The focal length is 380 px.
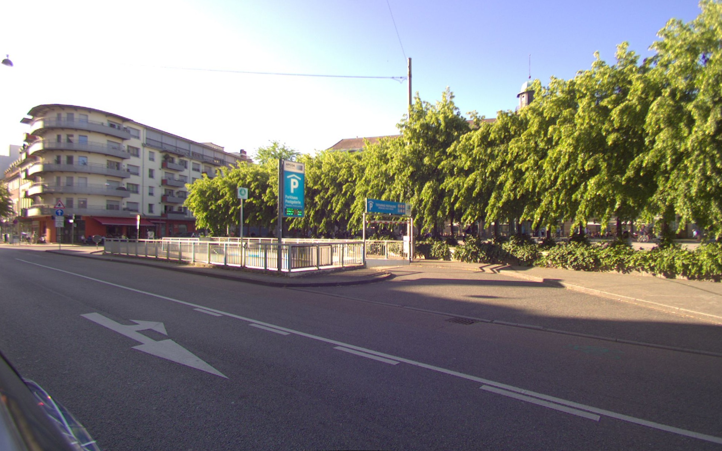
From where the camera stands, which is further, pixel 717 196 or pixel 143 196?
pixel 143 196

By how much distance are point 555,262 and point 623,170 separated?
3980mm

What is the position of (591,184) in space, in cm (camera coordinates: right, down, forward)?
(735, -120, 1169)

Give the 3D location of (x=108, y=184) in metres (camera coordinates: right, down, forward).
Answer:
(-35.76, -5.55, 54.43)

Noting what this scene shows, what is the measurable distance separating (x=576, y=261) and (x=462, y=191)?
5135mm

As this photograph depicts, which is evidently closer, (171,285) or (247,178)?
(171,285)

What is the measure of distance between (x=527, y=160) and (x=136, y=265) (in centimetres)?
1868

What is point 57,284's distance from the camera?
11187 millimetres

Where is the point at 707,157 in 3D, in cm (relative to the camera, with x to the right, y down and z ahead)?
(946, -174, 1007)

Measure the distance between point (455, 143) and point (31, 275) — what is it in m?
18.0

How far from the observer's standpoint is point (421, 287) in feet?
35.8

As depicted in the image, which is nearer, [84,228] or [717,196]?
[717,196]

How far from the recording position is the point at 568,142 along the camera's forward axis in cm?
1200

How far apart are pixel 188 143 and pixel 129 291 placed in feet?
218

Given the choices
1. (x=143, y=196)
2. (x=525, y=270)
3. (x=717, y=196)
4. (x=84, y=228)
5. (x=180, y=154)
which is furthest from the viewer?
(x=180, y=154)

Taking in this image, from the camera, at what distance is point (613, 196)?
39.3ft

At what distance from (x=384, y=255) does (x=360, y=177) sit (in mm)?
5297

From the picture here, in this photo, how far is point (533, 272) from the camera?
43.6 ft

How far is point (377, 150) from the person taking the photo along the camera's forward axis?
22.5 m

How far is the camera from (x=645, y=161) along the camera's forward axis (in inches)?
459

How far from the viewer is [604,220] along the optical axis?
41.5 ft

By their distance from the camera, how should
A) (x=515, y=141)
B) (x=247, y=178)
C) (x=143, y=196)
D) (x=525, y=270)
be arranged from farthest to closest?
(x=143, y=196) → (x=247, y=178) → (x=515, y=141) → (x=525, y=270)

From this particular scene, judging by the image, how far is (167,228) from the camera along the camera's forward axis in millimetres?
64882
